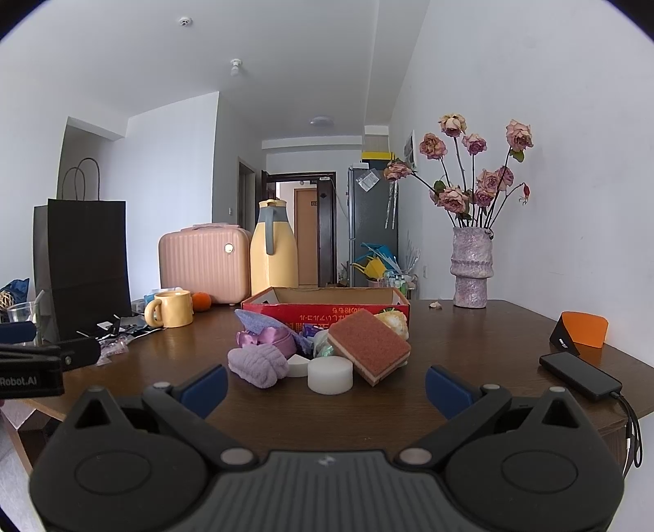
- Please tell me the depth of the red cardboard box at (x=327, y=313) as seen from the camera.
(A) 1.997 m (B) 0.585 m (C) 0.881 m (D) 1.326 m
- B
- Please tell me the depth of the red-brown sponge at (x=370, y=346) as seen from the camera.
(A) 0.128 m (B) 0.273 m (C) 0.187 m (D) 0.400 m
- D
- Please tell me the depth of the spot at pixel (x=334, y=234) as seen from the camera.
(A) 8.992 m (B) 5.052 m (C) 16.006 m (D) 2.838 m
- B
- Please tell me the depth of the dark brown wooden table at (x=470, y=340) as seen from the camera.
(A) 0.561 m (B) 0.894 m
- A
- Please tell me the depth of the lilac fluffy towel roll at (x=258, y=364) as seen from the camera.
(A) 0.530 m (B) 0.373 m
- B
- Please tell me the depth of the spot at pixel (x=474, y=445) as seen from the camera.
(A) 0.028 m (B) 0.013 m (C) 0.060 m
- C
